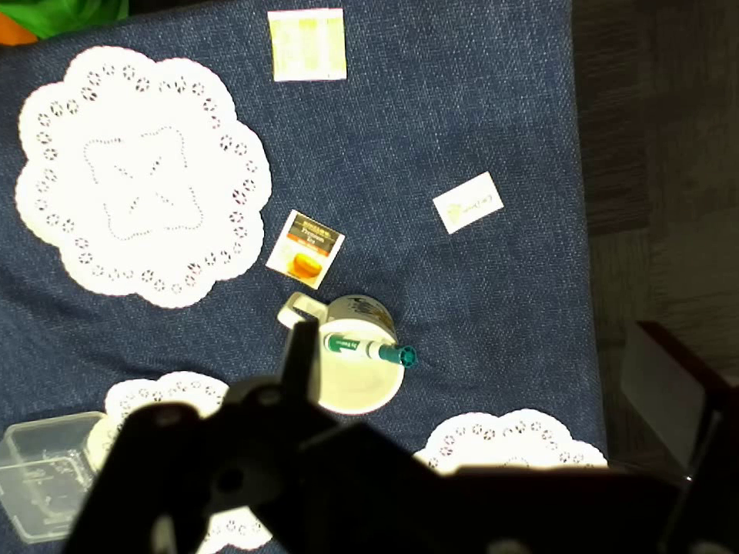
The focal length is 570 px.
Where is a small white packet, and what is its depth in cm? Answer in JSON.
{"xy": [468, 203], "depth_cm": 54.7}
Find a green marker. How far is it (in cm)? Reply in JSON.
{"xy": [372, 350], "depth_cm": 50.7}
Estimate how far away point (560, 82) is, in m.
0.50
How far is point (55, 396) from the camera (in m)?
0.65
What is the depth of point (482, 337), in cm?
59.6
